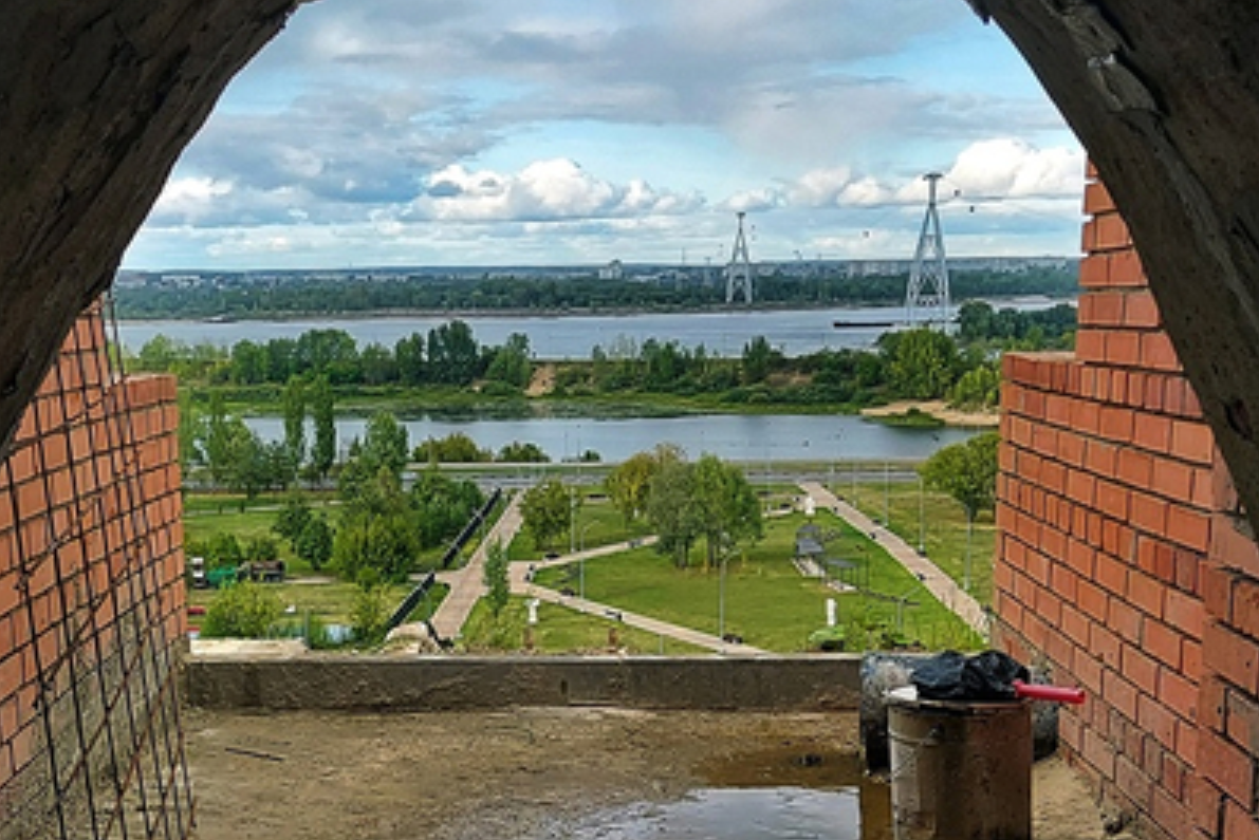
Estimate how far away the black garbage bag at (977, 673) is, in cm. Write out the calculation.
Endpoints: (910, 674), (1029, 678)
Real size ≈ 34.5 cm
Size in pixels = √((1029 - 910)² + (678 - 674)²) = 119 px
Focal length ≈ 1480 px
Depth = focal length × real size / size in pixels = 1480 × 34.5 / 119 = 429.1 cm
